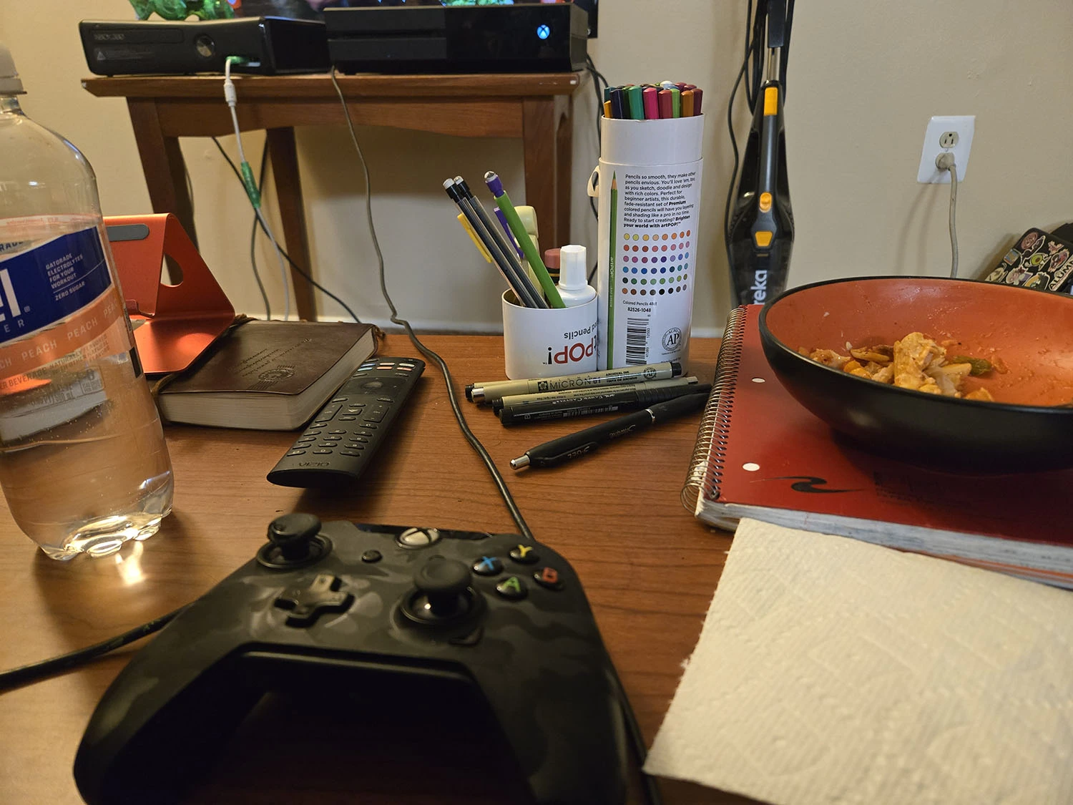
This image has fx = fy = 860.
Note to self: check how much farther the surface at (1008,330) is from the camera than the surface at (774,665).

7.4 in

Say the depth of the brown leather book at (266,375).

22.8 in

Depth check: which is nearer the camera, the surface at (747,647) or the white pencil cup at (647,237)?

The surface at (747,647)

